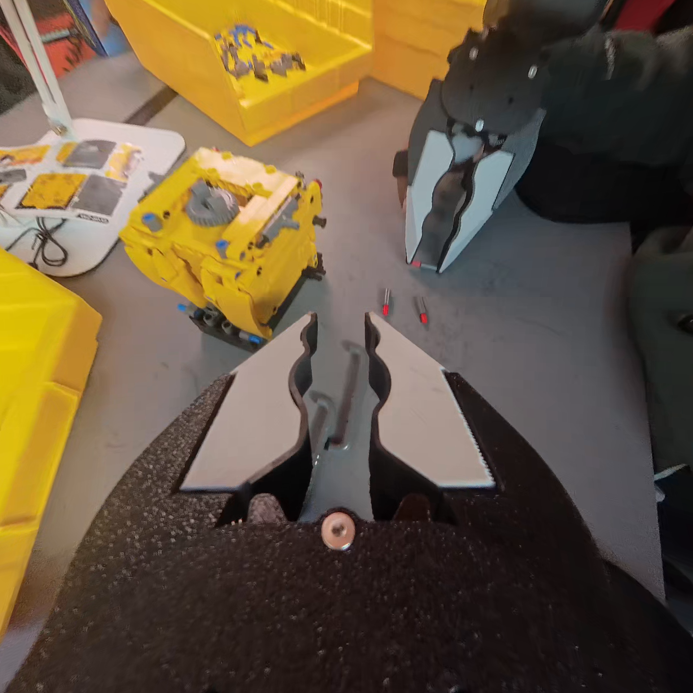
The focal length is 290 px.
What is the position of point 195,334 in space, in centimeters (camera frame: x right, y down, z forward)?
(-12.8, -1.0, 24.7)

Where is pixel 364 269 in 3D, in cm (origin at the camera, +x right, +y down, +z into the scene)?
(1.7, -7.4, 28.0)

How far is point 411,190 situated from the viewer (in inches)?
9.61

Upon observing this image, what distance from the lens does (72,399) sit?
19.0cm

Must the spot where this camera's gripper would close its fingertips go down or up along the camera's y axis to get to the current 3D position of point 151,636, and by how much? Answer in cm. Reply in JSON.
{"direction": "down", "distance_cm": 5.5}

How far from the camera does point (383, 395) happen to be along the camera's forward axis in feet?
0.348

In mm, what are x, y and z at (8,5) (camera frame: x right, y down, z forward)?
(-285, -287, 245)

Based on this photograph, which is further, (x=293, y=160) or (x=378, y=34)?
(x=378, y=34)

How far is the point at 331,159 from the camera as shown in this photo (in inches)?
13.77

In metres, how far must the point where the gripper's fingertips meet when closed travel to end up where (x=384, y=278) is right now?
0.138

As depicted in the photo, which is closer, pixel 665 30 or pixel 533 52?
pixel 533 52

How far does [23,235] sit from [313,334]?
34.8 cm

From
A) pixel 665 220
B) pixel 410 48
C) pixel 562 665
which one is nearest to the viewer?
pixel 562 665

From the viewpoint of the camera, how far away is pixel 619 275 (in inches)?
11.09

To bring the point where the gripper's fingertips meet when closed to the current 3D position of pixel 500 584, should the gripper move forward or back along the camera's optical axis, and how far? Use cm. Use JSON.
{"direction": "back", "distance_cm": 10.7}

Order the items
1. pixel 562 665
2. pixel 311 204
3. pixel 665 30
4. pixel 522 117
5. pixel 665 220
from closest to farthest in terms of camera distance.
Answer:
pixel 562 665, pixel 311 204, pixel 522 117, pixel 665 220, pixel 665 30

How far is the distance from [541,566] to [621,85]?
0.403 m

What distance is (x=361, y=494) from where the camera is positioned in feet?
0.651

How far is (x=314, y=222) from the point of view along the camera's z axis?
19.9cm

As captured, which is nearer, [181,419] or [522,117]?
[181,419]

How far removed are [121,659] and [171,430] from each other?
0.045 meters

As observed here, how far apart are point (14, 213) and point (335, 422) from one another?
36.6 centimetres

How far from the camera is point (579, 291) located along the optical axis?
10.74 inches

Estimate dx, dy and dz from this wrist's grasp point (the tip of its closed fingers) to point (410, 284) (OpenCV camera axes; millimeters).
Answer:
(61, -44, 121)

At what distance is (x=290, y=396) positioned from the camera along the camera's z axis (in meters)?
0.086

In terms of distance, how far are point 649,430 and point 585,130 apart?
291 millimetres

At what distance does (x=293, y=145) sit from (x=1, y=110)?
2297mm
